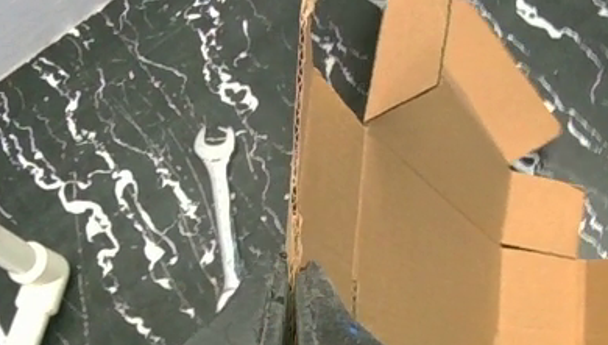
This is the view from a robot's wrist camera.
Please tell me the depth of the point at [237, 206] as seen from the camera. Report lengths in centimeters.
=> 57.2 cm.
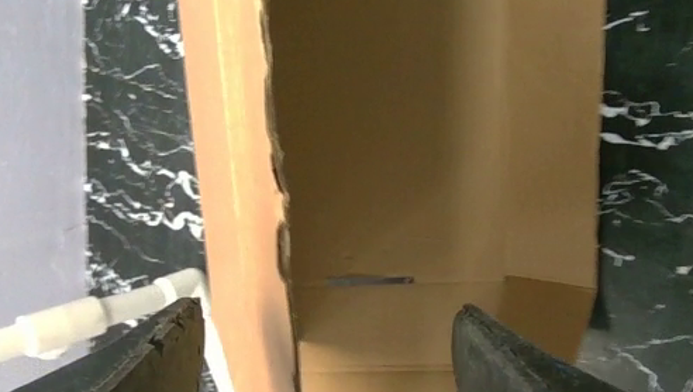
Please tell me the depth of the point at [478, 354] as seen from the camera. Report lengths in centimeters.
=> 12.0 cm.
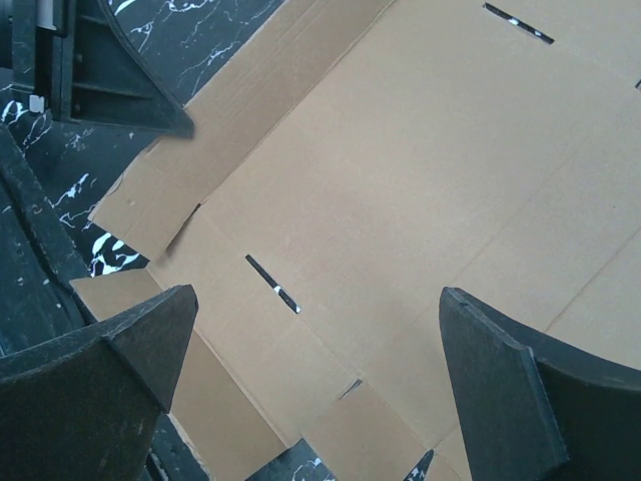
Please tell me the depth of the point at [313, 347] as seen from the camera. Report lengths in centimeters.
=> 29.2 cm.
